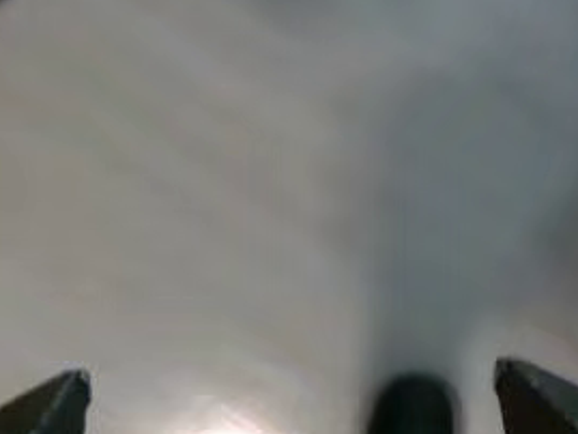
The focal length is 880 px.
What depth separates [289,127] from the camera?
60.1cm

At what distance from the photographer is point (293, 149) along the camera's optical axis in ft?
1.97

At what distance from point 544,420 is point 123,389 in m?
0.53

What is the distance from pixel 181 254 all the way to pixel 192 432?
12.6 cm

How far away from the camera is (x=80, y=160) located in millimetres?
596

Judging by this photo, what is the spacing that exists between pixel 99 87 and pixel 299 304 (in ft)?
0.66

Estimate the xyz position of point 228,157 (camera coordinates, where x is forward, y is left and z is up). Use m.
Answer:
(0.600, 0.041, 0.040)

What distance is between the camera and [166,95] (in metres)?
0.60

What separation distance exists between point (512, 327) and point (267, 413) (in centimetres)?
17.9

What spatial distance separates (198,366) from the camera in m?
0.60

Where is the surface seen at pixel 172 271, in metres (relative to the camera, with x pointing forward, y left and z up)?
(0.601, 0.080, -0.038)

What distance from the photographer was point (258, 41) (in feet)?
1.97

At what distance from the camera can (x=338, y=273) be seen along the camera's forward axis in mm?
605

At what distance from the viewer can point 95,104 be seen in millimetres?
596

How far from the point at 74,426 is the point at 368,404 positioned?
20.62 inches

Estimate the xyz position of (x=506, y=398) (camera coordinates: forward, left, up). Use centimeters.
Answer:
(11.2, -2.7, -2.3)

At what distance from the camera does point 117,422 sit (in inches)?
23.72

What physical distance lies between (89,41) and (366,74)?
19.0cm
